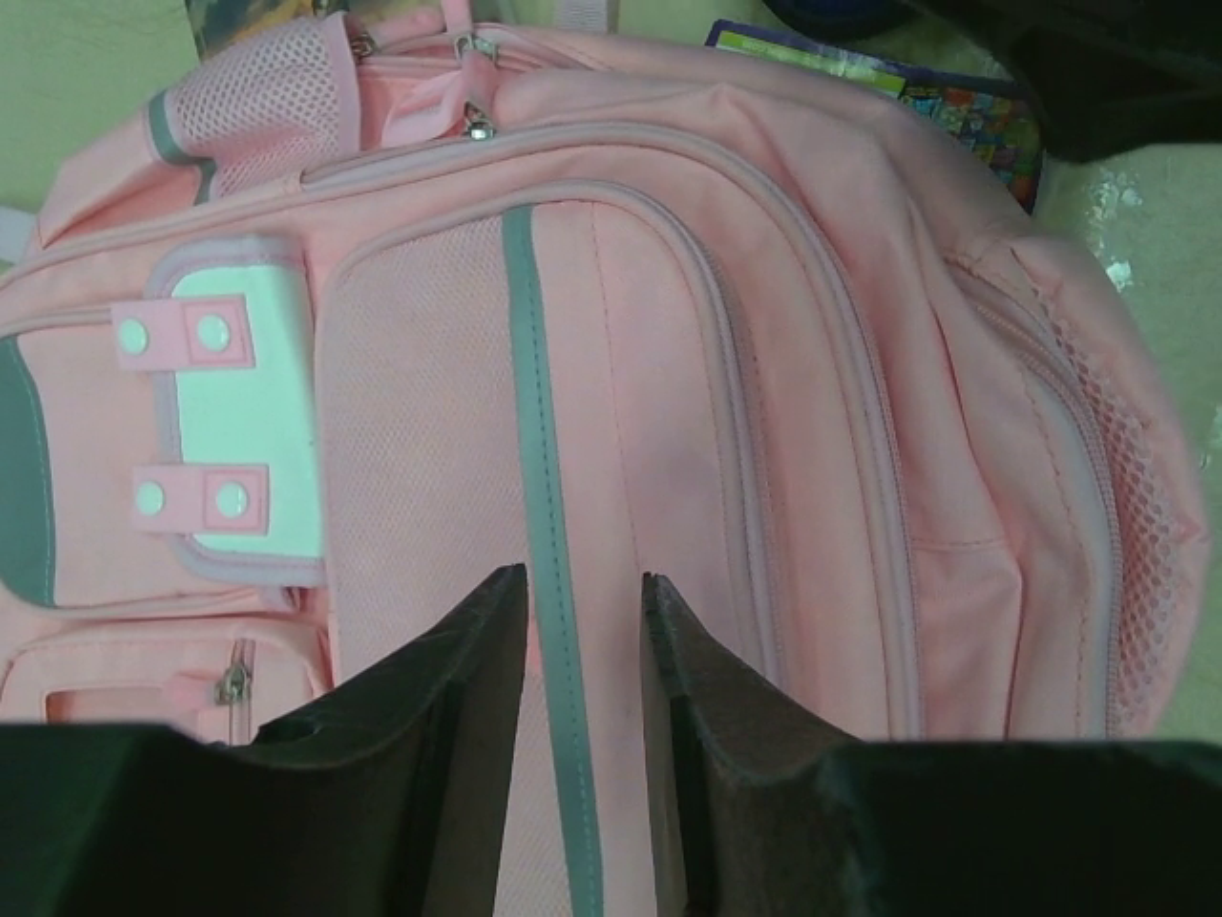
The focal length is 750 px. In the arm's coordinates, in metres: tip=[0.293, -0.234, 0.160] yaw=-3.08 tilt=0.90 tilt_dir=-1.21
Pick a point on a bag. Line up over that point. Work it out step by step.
Bag: at (422, 304)
Where the gripper would land: (644, 563)
Offset right in the picture ≈ -0.072 m
Offset up in the picture ≈ 0.072 m
Picture right, in the arm's axes = (cos(yaw), sin(yaw)) = (cos(-3.08), sin(-3.08)) = (-0.998, -0.062)
Picture up, in the arm's axes = (-sin(yaw), cos(yaw)) = (0.062, -0.998)
Move = offset right × picture right + offset up × picture up = -0.072 × (-0.998, -0.062) + 0.072 × (0.062, -0.998) = (0.076, -0.067) m
Goal = tip + move = (0.293, -0.234) + (0.076, -0.067) = (0.369, -0.301) m
Distance to move = √(0.076² + (-0.067)²) = 0.101 m
Lined up to begin with (within 0.02 m)? 0.101 ≥ 0.02, so no
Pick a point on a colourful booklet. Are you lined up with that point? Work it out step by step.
Colourful booklet: at (986, 113)
Where the gripper would land: (644, 563)
Offset right in the picture ≈ 0.088 m
Offset up in the picture ≈ 0.138 m
Picture right, in the arm's axes = (cos(yaw), sin(yaw)) = (cos(-3.08), sin(-3.08)) = (-0.998, -0.062)
Picture up, in the arm's axes = (-sin(yaw), cos(yaw)) = (0.062, -0.998)
Move = offset right × picture right + offset up × picture up = 0.088 × (-0.998, -0.062) + 0.138 × (0.062, -0.998) = (-0.079, -0.143) m
Goal = tip + move = (0.293, -0.234) + (-0.079, -0.143) = (0.214, -0.377) m
Distance to move = √((-0.079)² + (-0.143)²) = 0.163 m
Lined up (within 0.02 m)? 0.163 ≥ 0.02, so no
